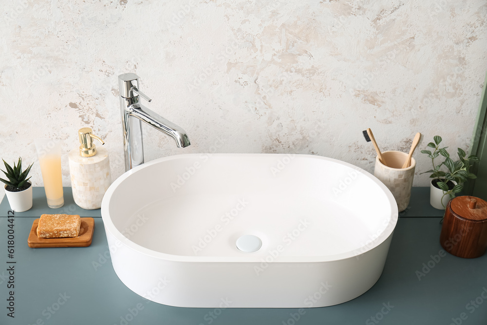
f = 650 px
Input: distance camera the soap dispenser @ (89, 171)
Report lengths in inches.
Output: 53.3
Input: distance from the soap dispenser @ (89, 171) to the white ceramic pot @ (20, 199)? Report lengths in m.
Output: 0.160
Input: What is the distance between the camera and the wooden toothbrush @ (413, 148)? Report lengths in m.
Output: 1.374
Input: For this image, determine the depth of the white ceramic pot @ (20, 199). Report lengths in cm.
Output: 136.9
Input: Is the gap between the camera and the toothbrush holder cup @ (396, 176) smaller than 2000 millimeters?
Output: Yes.
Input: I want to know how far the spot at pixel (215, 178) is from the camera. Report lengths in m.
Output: 1.424
